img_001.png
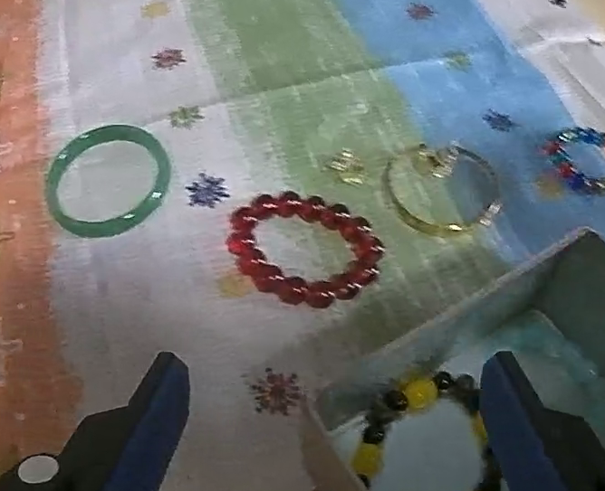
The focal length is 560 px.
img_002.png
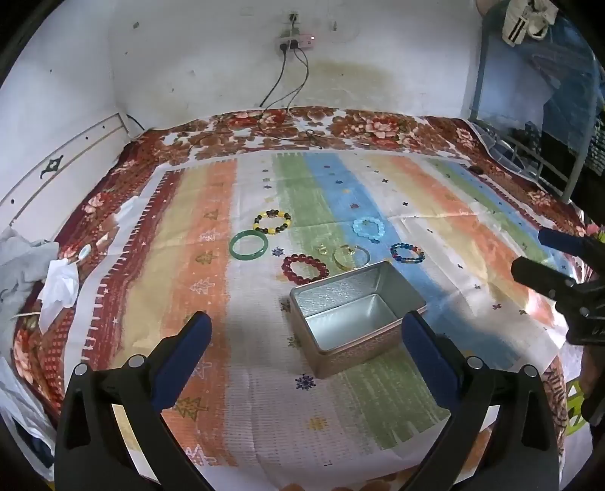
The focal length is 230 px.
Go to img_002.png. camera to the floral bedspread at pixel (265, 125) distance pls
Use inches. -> About 38.0in
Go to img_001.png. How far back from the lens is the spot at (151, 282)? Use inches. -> About 10.6in
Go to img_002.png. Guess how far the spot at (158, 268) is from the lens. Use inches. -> About 14.5in
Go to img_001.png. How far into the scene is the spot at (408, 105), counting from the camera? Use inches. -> About 13.5in
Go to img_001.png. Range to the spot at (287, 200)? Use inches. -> About 11.8in
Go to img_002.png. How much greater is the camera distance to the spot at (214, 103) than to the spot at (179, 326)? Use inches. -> About 26.7in
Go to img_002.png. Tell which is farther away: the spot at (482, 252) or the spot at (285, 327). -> The spot at (482, 252)
